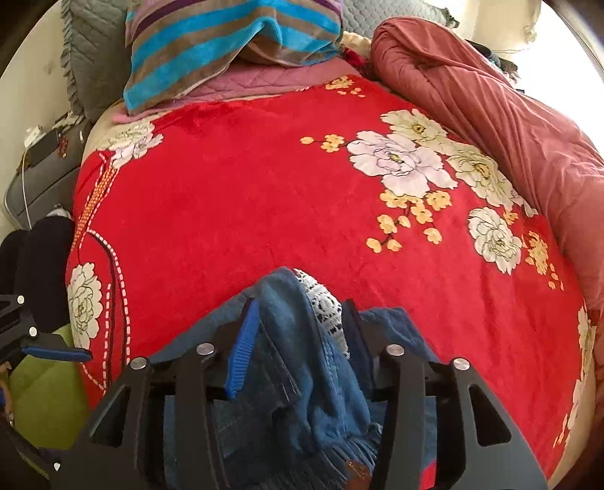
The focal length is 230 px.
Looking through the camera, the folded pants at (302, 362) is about 11 cm away.
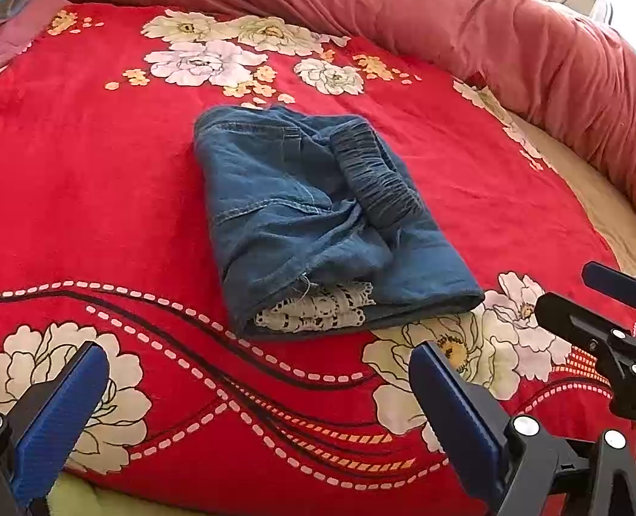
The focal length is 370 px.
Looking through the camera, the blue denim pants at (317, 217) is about 21 cm away.
